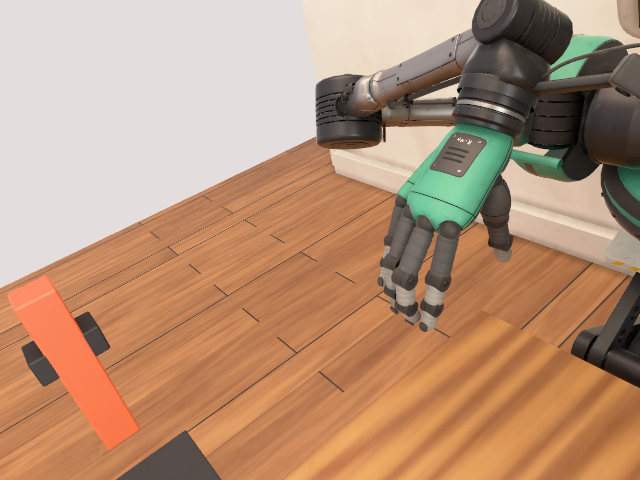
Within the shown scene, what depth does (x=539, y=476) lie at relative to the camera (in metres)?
0.542

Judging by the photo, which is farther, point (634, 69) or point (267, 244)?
point (267, 244)

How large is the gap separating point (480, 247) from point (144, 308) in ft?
4.905

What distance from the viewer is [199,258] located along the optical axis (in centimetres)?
249.3

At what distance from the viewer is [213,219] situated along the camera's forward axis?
281.8 cm

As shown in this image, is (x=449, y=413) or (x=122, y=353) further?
(x=122, y=353)

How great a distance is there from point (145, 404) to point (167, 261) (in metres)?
0.926

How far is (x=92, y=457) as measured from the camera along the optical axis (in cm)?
159.6

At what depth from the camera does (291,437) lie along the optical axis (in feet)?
4.980

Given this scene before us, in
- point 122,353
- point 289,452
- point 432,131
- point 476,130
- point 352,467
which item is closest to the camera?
point 476,130

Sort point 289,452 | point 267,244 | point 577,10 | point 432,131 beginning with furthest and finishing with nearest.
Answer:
point 267,244 → point 432,131 → point 577,10 → point 289,452

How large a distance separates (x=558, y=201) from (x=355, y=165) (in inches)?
45.69

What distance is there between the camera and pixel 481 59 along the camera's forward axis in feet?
1.327

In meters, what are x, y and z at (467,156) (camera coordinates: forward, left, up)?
(0.403, -0.119, 0.067)

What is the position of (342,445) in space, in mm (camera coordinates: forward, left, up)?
(620, -28, -255)

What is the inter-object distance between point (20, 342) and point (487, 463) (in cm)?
221.9

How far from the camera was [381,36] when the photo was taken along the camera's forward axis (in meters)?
2.296

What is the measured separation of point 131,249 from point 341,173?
4.143ft

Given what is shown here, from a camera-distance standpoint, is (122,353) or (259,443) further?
(122,353)

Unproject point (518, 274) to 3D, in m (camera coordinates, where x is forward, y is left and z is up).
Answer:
(1.942, -0.772, -0.134)

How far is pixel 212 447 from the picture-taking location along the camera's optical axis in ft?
5.058

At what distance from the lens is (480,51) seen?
1.338 feet

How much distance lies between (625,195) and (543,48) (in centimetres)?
33.7
